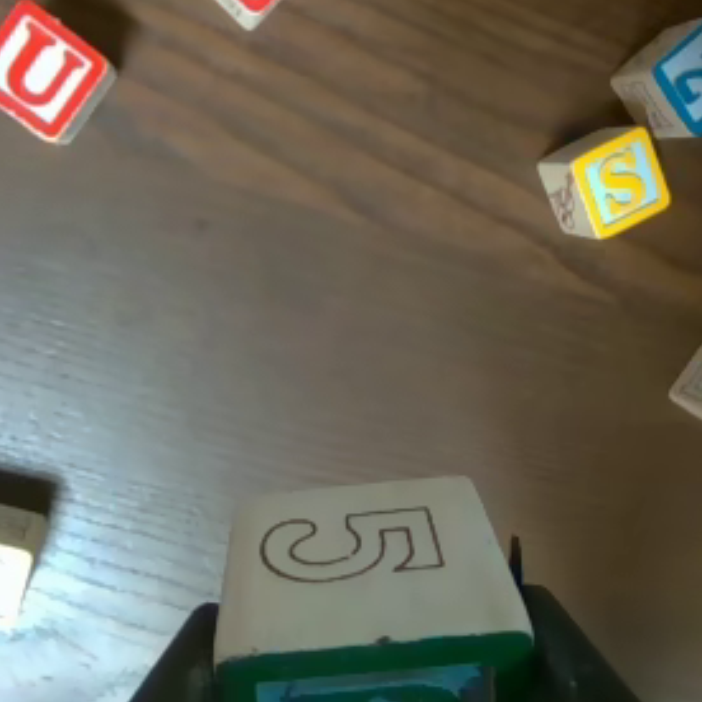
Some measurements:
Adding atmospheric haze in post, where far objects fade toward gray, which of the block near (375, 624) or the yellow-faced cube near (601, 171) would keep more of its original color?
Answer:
The block.
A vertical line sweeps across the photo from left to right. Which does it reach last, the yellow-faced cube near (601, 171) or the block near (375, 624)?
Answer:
The yellow-faced cube.
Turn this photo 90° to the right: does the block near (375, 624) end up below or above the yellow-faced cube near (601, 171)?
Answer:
Above.
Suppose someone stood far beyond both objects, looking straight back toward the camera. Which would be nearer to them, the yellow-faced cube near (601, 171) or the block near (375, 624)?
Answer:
The yellow-faced cube.
